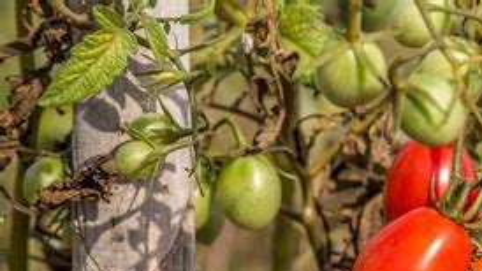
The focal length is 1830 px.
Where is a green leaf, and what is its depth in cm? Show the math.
Location: (90, 67)
Edges: (43, 106), (131, 32)
Size in pixels = √((131 - 43)² + (106 - 32)²) = 115 px
Real size ≈ 5.2 cm
Distance from the camera = focal length · real size / size in pixels = 1830 · 5.2 / 115 = 82.7 cm
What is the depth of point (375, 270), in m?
0.82
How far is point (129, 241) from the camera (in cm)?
90.3
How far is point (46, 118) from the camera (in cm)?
98.1
